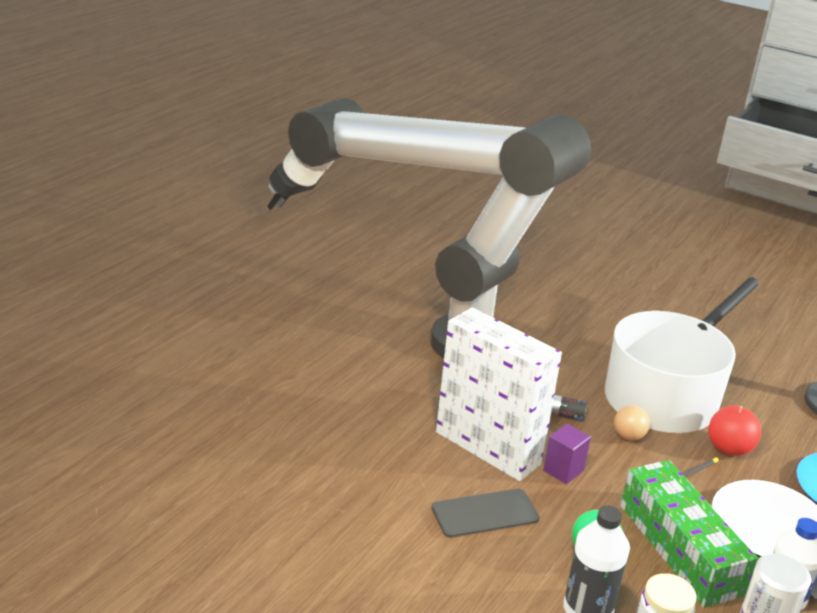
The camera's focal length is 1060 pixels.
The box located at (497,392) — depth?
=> about 1.59 m
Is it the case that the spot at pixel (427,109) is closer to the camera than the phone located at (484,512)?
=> no
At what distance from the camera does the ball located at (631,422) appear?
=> about 1.70 m
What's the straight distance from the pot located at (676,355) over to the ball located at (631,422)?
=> about 0.26 m
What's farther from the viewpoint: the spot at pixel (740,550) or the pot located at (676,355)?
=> the pot located at (676,355)
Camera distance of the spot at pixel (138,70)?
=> about 3.04 m
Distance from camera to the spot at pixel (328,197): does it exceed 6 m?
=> no
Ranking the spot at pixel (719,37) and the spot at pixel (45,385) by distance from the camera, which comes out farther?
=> the spot at pixel (719,37)
